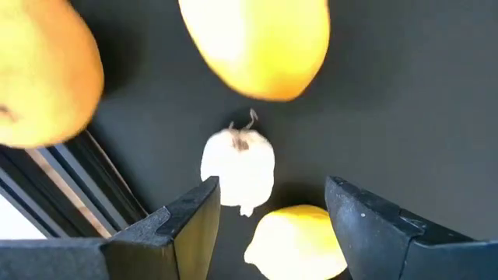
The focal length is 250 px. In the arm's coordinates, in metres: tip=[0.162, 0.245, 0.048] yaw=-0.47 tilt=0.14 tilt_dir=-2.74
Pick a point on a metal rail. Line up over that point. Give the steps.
Metal rail: at (70, 178)
Going straight down, the gripper lands at: (275, 147)
Offset right in the image ≈ -0.128 m
Offset up in the image ≈ -0.025 m
Image right, in the arm's axes = (cos(yaw), sin(yaw)) = (cos(-0.47), sin(-0.47)) = (0.892, -0.453)
Image up, in the arm's axes = (-sin(yaw), cos(yaw)) = (0.453, 0.892)
Move = offset right * image right + offset up * image up = -0.128 * (0.892, -0.453) + (-0.025) * (0.453, 0.892) = (-0.126, 0.036) m
New position = tip + move = (0.162, 0.245) + (-0.126, 0.036) = (0.036, 0.281) m
Distance to move = sqrt((-0.126)^2 + 0.036^2) = 0.131 m
Already lined up (within 0.02 m)? 0.131 >= 0.02, so no
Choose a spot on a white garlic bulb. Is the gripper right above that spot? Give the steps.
White garlic bulb: at (237, 165)
Going straight down, the gripper lands at: (275, 147)
Offset right in the image ≈ -0.019 m
Offset up in the image ≈ -0.004 m
Image right, in the arm's axes = (cos(yaw), sin(yaw)) = (cos(-0.47), sin(-0.47)) = (0.892, -0.453)
Image up, in the arm's axes = (-sin(yaw), cos(yaw)) = (0.453, 0.892)
Move = offset right * image right + offset up * image up = -0.019 * (0.892, -0.453) + (-0.004) * (0.453, 0.892) = (-0.019, 0.005) m
New position = tip + move = (0.162, 0.245) + (-0.019, 0.005) = (0.143, 0.250) m
Distance to move = sqrt((-0.019)^2 + 0.005^2) = 0.01965 m
Lined up (within 0.02 m)? 0.01965 < 0.02, so yes
